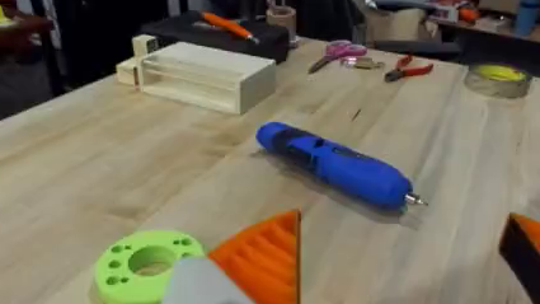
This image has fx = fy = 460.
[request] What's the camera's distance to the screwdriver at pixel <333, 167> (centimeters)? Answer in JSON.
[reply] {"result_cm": 49.7}
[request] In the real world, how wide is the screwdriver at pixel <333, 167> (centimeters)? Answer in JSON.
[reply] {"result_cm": 4.7}
